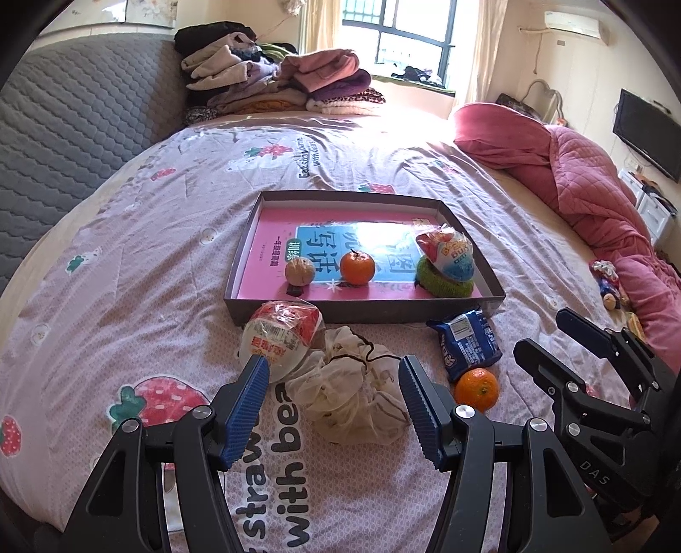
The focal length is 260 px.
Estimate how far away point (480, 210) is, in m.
0.46
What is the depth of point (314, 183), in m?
0.46
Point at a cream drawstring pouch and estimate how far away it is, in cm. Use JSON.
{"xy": [353, 396], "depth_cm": 16.7}
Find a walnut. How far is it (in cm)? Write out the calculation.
Location: (299, 270)
Edge pixels: (284, 268), (314, 274)
Span in pixels = √((314 − 284)² + (274 − 268)²) = 31 px
Actual span ≈ 3.2 cm
Distance = focal length × actual span ÷ span in pixels = 260 × 3.2 ÷ 31 = 26.8 cm
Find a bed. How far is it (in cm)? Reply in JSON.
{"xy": [128, 238], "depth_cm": 31.5}
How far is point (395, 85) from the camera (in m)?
2.09
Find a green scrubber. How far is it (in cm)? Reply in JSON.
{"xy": [443, 285], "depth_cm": 27.4}
